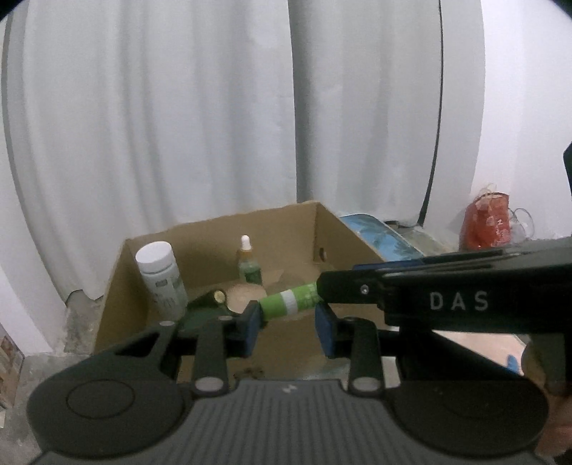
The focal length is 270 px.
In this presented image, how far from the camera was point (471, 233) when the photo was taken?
1105 millimetres

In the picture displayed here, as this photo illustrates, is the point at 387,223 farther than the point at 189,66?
Yes

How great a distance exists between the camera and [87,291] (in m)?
1.010

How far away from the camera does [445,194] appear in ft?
4.119

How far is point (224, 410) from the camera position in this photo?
0.050 m

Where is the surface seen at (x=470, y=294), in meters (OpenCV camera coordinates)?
(0.056, 0.016, 0.066)

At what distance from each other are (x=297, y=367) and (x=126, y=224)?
0.989 m

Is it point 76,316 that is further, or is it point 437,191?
point 437,191

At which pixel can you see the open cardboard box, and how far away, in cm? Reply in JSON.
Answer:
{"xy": [279, 218], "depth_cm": 40.9}

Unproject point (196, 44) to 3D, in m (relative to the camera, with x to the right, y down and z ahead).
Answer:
(-0.336, -0.739, 0.731)

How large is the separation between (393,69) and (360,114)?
0.295 m

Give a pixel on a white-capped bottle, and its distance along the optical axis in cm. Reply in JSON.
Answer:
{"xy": [159, 272], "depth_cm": 30.7}

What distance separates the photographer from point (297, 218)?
418 millimetres

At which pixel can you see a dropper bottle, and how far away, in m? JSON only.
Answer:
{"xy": [248, 265], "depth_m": 0.372}

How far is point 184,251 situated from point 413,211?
1377mm

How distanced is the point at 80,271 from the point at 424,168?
1830 millimetres

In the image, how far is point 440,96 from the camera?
1.066 metres

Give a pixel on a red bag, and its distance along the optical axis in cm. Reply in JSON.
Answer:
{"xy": [486, 222], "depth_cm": 101.9}

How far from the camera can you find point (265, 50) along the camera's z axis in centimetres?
76.4

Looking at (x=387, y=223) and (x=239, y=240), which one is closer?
(x=239, y=240)

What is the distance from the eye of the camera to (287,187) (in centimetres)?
105.9

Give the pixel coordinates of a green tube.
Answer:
(286, 303)
